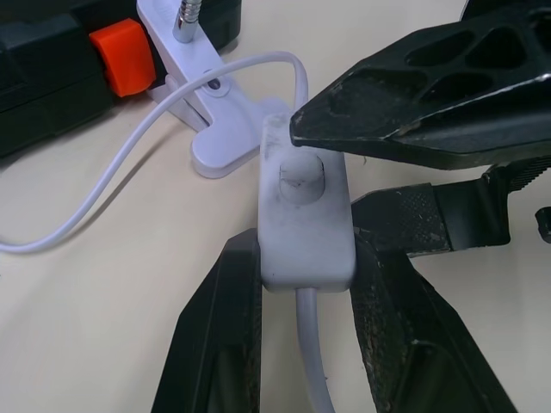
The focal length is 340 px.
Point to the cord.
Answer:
(312,353)

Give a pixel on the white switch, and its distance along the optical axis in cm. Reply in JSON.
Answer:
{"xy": [306, 228], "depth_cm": 8.2}

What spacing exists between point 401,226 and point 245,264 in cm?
8.4

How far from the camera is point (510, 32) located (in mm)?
62

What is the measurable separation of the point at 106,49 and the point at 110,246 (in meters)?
0.110

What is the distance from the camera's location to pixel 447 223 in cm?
13.4

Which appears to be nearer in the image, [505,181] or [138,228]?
[505,181]

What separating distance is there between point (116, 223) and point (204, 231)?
4.6 cm

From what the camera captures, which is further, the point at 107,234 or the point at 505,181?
the point at 107,234

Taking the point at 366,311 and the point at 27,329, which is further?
the point at 27,329

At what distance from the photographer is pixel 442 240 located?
0.132 metres

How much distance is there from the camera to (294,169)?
0.287 ft

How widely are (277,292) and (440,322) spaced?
0.038 metres

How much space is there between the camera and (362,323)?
7.9 cm

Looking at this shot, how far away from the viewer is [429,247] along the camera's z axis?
0.431 feet

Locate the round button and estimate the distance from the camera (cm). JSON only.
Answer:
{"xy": [302, 178], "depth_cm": 8.6}

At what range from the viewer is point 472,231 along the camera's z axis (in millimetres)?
132

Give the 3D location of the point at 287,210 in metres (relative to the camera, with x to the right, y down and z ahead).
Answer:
(0.003, 0.001, 0.085)

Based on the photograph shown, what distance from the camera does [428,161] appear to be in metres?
0.068

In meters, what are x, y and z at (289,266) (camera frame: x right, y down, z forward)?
(0.003, 0.014, 0.080)
